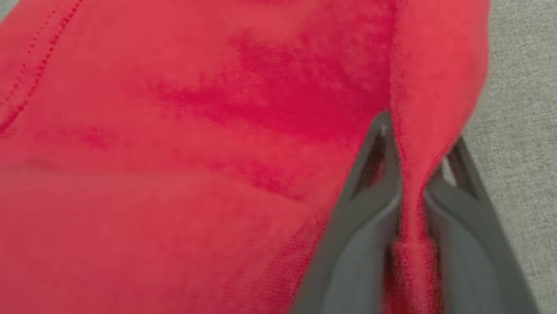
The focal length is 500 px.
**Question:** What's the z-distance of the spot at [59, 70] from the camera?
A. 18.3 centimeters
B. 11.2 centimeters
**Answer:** A

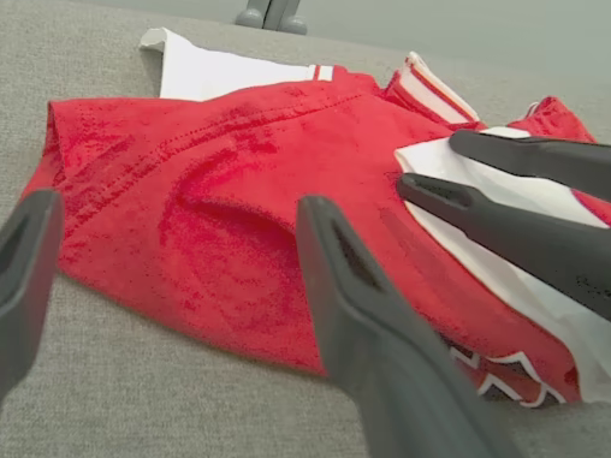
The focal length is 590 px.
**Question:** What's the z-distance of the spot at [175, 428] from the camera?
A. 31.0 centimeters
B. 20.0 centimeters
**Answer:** B

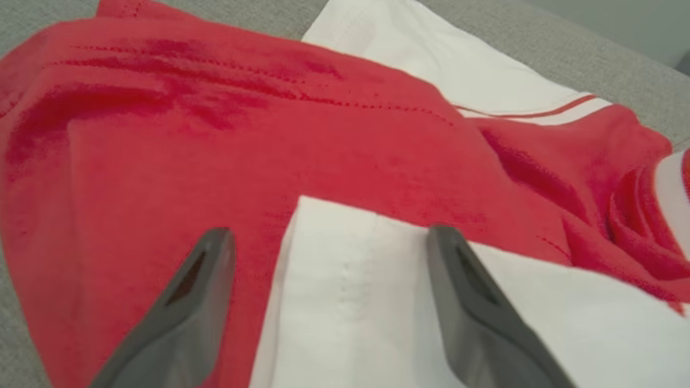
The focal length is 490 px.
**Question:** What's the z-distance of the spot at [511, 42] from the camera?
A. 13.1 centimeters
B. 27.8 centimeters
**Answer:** B

